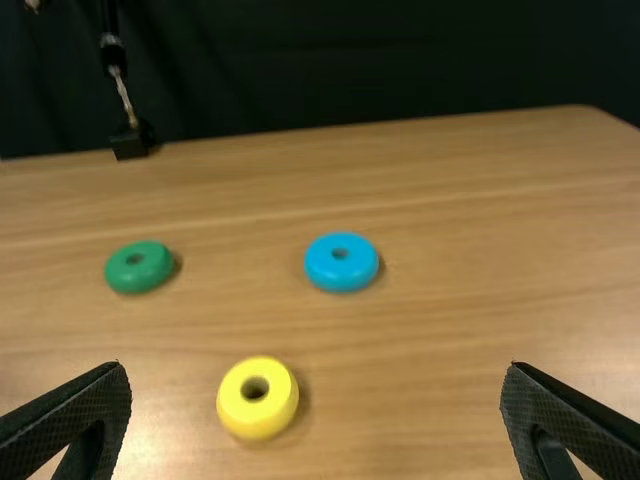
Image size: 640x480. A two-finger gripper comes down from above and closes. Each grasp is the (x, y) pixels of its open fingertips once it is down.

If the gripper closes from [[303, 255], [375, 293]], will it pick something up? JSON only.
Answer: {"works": true}

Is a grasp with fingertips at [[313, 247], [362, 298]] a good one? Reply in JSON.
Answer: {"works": true}

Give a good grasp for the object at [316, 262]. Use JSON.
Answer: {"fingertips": [[293, 270], [390, 267]]}

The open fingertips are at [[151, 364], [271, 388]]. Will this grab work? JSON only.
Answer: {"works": false, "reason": "finger_hits_object"}

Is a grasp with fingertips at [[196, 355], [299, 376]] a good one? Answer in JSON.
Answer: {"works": false, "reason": "slips"}

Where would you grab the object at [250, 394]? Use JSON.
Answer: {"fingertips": [[203, 426], [314, 384]]}

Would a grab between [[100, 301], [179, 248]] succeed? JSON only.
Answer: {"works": true}

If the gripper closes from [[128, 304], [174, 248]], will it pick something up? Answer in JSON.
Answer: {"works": true}

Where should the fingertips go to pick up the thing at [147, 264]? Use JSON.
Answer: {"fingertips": [[96, 291], [184, 255]]}

